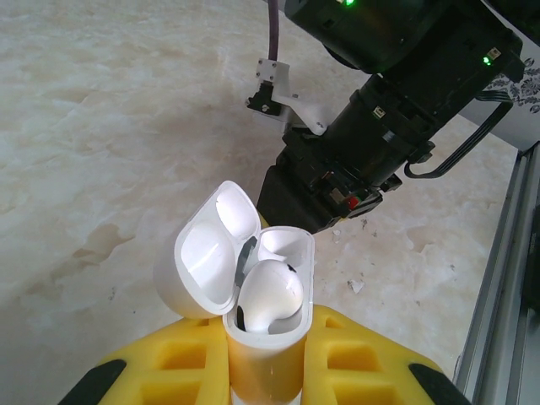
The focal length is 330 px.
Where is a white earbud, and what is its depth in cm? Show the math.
Pixel: (271, 295)
Endpoints: (270, 260), (270, 324)
Span in the image = 324 − 260 = 64 px
Actual span ≈ 1.5 cm
Distance = focal length × actual span / span in the image = 330 × 1.5 / 64 = 7.7 cm
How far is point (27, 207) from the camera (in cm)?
26.2
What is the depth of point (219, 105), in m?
0.417
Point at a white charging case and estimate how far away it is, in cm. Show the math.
Pixel: (203, 265)
Endpoints: (180, 230), (312, 319)
Span in the image = √((312 − 180)² + (319 − 230)²) = 159 px
Actual span ≈ 3.7 cm
Distance = focal length × actual span / span in the image = 330 × 3.7 / 159 = 7.7 cm
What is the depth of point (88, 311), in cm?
22.4
